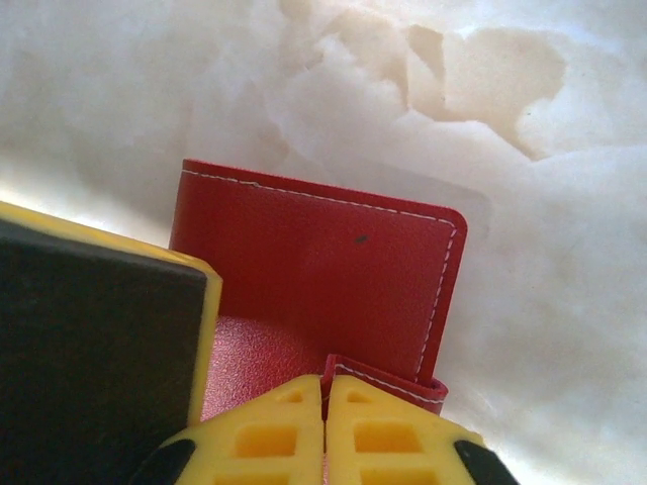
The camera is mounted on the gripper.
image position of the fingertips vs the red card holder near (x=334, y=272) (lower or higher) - lower
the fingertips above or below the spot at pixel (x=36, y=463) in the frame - above
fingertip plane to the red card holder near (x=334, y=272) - 2cm
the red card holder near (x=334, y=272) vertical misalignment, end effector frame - 2cm up
